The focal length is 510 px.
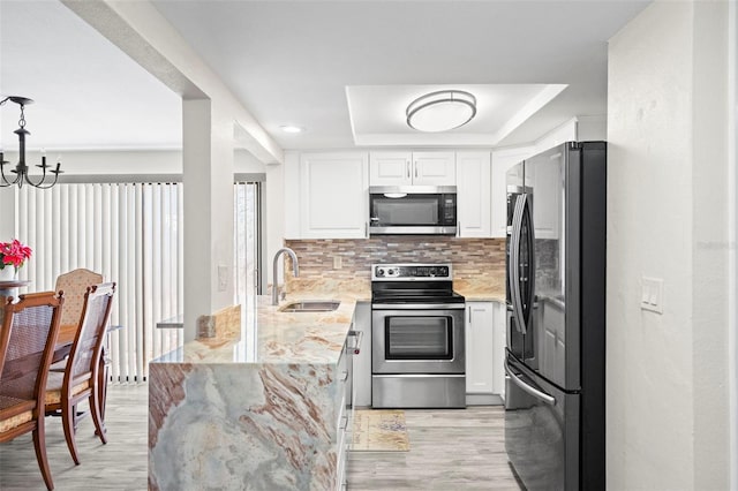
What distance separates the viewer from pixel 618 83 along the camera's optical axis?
2.10 metres

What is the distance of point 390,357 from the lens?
4250mm

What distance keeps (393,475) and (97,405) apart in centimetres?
208

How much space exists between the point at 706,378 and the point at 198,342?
6.41 feet

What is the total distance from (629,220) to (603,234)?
27 centimetres

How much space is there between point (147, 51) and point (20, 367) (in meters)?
1.88

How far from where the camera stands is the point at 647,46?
1865 mm

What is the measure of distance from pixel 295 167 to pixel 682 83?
11.1 ft

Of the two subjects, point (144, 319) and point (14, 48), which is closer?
point (14, 48)

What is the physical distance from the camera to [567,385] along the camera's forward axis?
7.38ft

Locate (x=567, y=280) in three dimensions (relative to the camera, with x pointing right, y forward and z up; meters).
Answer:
(0.87, 2.25, -0.15)

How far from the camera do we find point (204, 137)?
2.41m

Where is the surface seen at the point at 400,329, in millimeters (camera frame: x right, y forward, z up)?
(264, 4266, -696)

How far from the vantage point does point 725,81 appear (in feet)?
5.18

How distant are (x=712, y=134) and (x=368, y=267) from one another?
3.50 metres

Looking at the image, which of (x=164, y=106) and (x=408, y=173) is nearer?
(x=164, y=106)

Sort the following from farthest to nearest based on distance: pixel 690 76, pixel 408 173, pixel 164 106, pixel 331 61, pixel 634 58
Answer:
pixel 408 173
pixel 164 106
pixel 331 61
pixel 634 58
pixel 690 76

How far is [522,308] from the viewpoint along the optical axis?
271 centimetres

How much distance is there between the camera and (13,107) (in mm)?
3549

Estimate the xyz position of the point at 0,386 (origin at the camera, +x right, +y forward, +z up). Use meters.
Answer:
(-1.91, 2.65, -0.73)

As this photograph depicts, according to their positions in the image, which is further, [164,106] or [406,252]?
[406,252]

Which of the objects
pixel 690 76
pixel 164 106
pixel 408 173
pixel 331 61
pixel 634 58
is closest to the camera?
pixel 690 76

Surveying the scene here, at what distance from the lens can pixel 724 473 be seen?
62.1 inches
